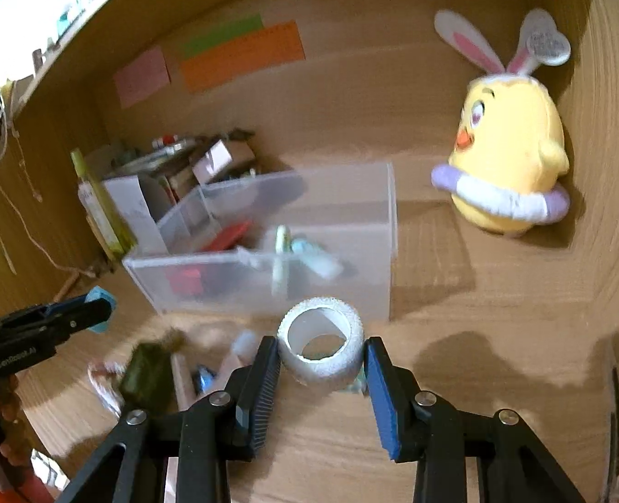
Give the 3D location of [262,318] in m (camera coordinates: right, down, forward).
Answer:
(-0.043, 0.060, 0.249)

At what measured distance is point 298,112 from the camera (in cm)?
38.0

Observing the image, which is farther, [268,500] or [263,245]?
[263,245]

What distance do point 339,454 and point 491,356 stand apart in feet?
0.419

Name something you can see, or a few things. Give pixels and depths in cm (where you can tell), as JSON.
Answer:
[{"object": "dark green bottle", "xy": [146, 375], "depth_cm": 17.8}, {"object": "white tape roll", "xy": [321, 345]}]

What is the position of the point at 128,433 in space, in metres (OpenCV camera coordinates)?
(-0.049, 0.046, 0.052)

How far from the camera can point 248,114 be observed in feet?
1.311

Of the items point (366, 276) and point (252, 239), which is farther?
point (252, 239)

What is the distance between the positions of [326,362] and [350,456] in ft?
0.279

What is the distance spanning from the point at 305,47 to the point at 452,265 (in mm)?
335

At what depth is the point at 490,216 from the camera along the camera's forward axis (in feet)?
0.756

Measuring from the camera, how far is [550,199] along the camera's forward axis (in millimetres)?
179

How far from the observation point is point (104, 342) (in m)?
0.266

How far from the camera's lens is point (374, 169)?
29.2cm

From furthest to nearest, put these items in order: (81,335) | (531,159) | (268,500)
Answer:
(81,335), (531,159), (268,500)

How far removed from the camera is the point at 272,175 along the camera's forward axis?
0.327 metres

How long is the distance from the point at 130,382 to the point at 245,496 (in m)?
0.119

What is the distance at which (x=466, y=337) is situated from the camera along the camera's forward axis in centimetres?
18.3
